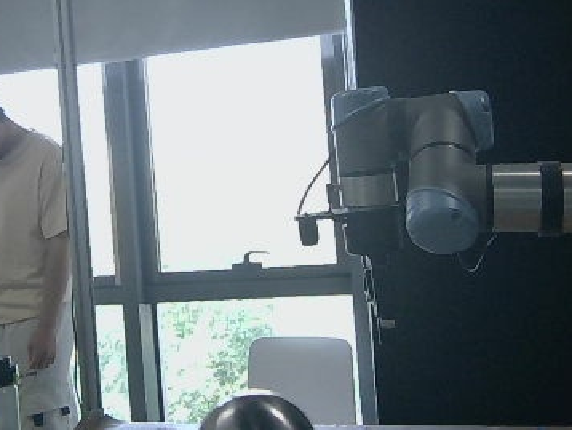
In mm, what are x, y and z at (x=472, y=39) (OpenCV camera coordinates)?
(525, -500, 2155)

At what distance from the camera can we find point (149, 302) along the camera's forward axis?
2.877 metres

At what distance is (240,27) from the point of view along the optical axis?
247.0cm

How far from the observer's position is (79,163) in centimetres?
143.5

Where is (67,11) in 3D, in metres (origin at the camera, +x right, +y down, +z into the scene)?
(-0.416, -0.389, 1.375)

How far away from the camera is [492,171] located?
0.845 metres

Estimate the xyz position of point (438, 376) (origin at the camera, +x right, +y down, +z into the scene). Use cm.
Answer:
(41.1, 43.8, 210.5)

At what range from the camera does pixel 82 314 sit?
4.769 feet

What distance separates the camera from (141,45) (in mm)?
2523

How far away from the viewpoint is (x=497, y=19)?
2.142 meters

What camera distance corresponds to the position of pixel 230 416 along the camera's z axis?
15.9 cm

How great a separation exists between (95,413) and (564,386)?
4.140ft

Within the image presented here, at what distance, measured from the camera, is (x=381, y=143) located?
3.110 ft

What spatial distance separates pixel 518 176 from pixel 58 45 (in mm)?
926

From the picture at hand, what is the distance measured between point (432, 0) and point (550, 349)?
101.2cm
